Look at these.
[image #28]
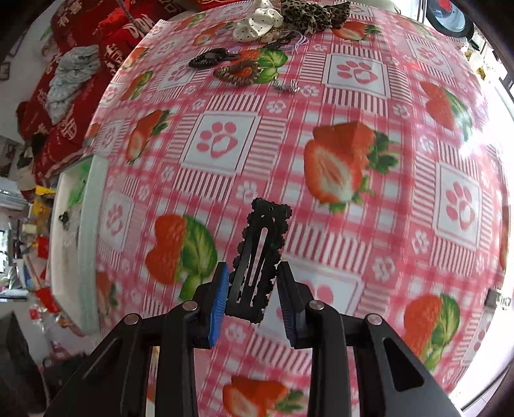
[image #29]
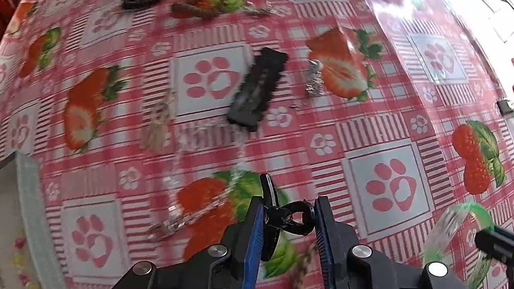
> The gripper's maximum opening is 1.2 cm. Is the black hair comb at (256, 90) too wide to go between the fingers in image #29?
Yes.
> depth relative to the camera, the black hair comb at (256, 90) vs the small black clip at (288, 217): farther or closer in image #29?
farther
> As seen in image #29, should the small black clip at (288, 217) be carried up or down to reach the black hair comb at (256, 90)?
up
